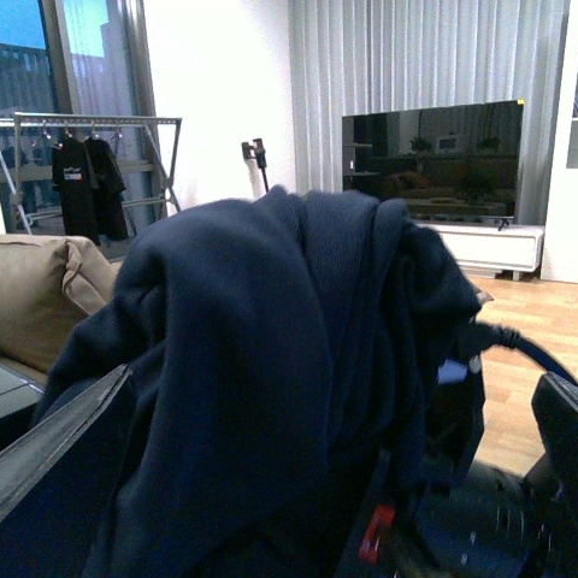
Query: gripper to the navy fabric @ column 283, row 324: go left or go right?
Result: Left
